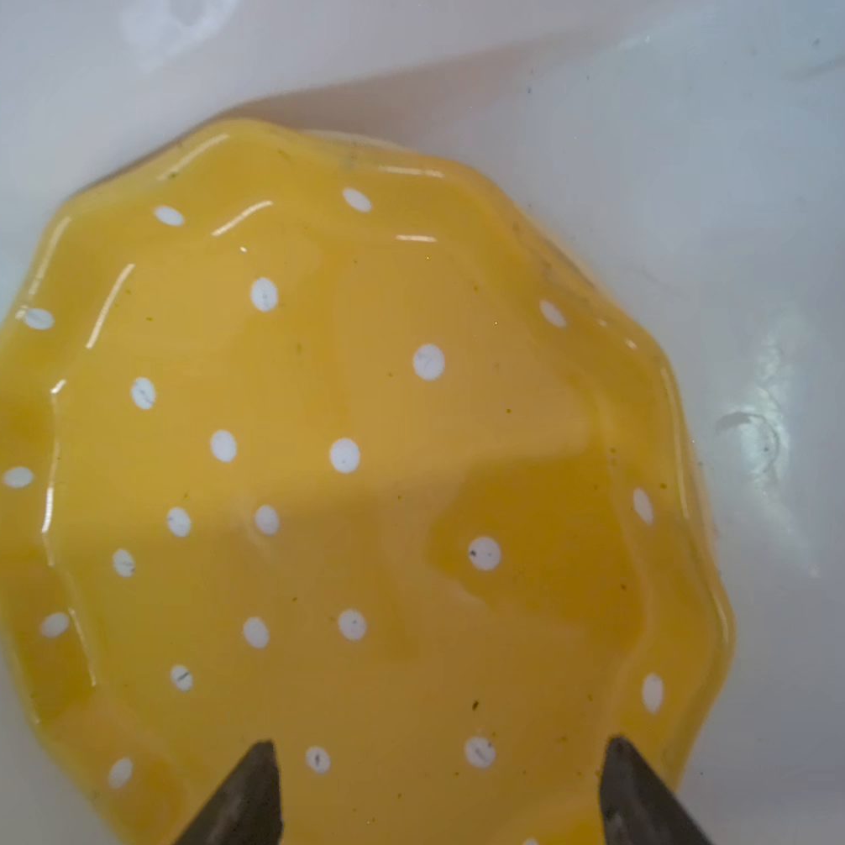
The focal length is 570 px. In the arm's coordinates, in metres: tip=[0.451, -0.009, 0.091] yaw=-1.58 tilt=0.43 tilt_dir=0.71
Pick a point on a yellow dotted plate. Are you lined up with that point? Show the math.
Yellow dotted plate: pixel (339, 489)
Spot straight below the gripper: (487, 636)
Offset right in the image ≈ -0.037 m
Offset up in the image ≈ 0.033 m
Image right, in the arm's axes = (cos(yaw), sin(yaw)) = (cos(-1.58), sin(-1.58)) = (-0.009, -1.000)
Image up, in the arm's axes = (-sin(yaw), cos(yaw)) = (1.000, -0.009)
Move = offset right * image right + offset up * image up = -0.037 * (-0.009, -1.000) + 0.033 * (1.000, -0.009) = (0.033, 0.037) m
New position = tip + move = (0.451, -0.009) + (0.033, 0.037) = (0.484, 0.028) m
Distance to move = sqrt(0.033^2 + 0.037^2) = 0.050 m
Lined up (within 0.02 m)? 0.050 >= 0.02, so no
